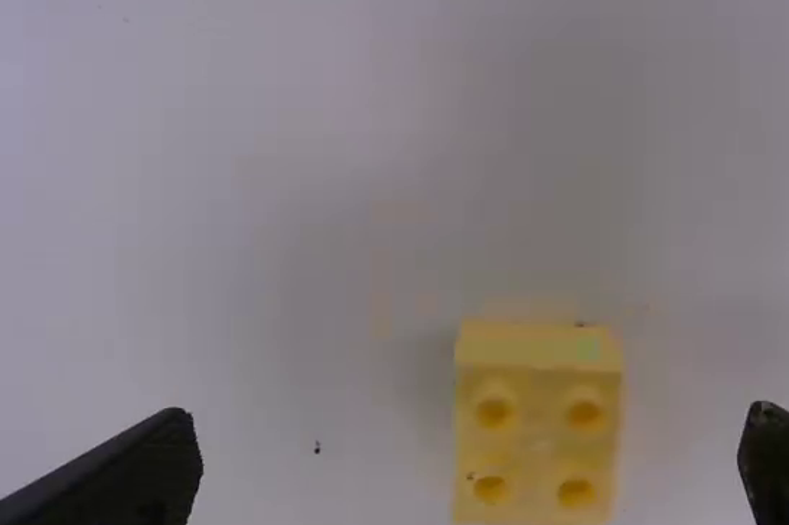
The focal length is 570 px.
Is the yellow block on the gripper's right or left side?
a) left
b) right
b
